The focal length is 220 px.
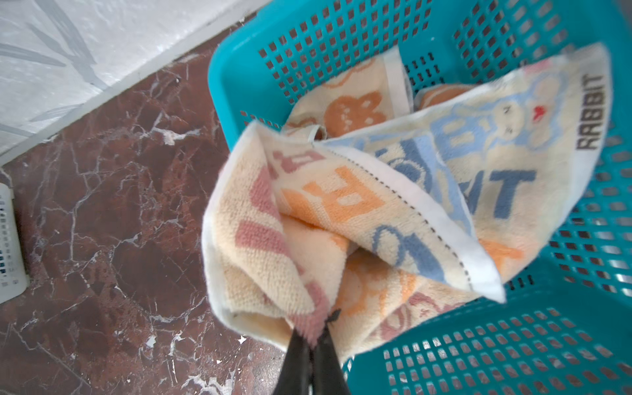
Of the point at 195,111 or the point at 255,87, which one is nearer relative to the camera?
the point at 255,87

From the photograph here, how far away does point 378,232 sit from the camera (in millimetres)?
104

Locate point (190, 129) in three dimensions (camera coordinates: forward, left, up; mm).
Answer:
(327, 173, 95)

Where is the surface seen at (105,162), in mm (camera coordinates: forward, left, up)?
(366, 333, 56)

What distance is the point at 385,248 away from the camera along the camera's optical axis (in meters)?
0.10

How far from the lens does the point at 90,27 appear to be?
11.78 inches

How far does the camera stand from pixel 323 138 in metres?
0.23

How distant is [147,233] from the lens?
345 millimetres

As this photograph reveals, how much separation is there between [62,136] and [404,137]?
0.56 m

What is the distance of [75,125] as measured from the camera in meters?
0.38

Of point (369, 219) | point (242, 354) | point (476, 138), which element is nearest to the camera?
point (369, 219)

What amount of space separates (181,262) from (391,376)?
0.30 metres

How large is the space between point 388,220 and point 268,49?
0.599 feet

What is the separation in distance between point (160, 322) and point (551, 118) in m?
0.49

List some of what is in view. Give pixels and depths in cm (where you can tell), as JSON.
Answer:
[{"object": "teal basket", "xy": [513, 358], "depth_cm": 18.8}, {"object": "lettered towel", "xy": [307, 212]}]

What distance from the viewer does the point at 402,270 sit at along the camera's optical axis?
10.5cm

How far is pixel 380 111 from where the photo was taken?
0.747 feet

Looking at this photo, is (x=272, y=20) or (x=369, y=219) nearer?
(x=369, y=219)
